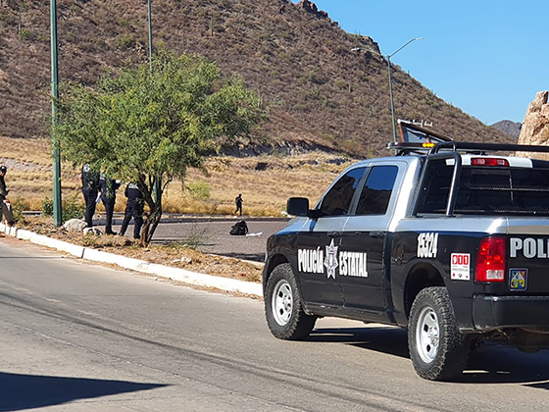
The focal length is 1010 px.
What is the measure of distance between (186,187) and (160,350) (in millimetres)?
11636

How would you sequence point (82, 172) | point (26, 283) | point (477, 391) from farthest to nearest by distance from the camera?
point (82, 172) → point (26, 283) → point (477, 391)

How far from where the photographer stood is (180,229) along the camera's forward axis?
31.7 metres

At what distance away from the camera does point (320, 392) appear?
7.86 meters

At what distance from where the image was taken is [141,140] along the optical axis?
1944cm

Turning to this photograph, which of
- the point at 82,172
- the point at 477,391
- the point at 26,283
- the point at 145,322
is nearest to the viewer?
the point at 477,391

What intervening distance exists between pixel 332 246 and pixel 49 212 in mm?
23438

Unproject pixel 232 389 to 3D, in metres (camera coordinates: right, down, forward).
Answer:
(-0.32, 1.43, 7.87)

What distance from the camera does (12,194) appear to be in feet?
173

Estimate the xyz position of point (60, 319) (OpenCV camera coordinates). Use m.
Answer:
(-2.48, 1.31, 11.76)

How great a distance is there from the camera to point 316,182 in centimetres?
7533

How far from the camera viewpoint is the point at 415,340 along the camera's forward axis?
862cm

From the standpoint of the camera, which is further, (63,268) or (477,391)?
(63,268)

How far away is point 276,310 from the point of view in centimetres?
1106

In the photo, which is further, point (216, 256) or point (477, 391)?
point (216, 256)

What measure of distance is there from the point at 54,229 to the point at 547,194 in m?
18.9

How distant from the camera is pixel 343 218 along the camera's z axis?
9989mm

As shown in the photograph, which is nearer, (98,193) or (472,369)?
(472,369)

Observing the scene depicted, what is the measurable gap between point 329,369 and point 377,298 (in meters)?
0.78

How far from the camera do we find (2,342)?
991 centimetres

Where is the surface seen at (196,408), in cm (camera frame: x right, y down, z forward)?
(-55, 143, 715)

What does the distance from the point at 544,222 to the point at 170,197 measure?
1890 inches

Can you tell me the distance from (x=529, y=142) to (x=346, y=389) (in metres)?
37.6
